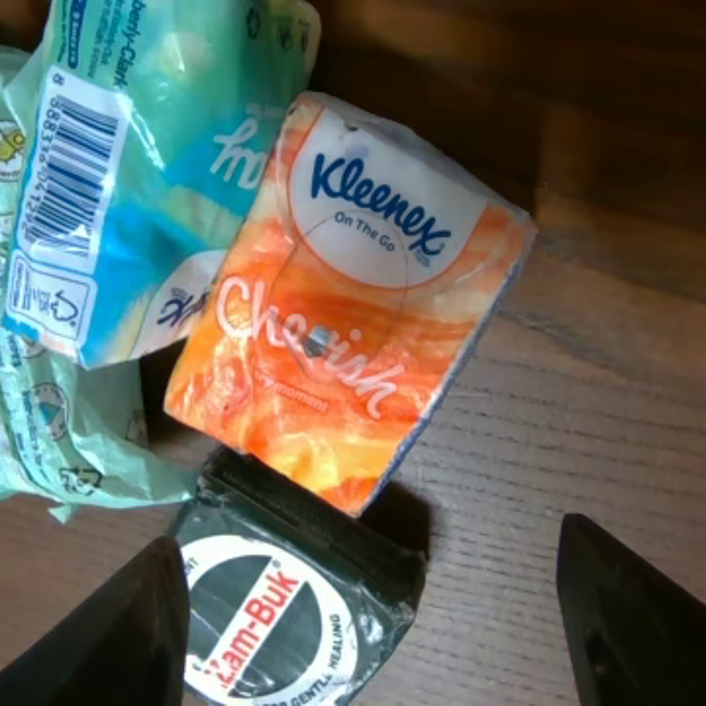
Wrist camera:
Suppose someone at the camera is told the green packet located at column 50, row 424 is rightward of the orange Kleenex pack located at column 381, row 248. Were they told the truth?
Answer:
No
Camera's view: is leftward or rightward the way to push the barcoded teal packet located at column 161, row 79 so it ends up touching the green packet located at column 50, row 424?
Answer:
Leftward
Slicing the image top to bottom at a point between the orange Kleenex pack located at column 381, row 248 and the barcoded teal packet located at column 161, row 79, would the orange Kleenex pack located at column 381, row 248 be in the right or left half?
Answer:
Right
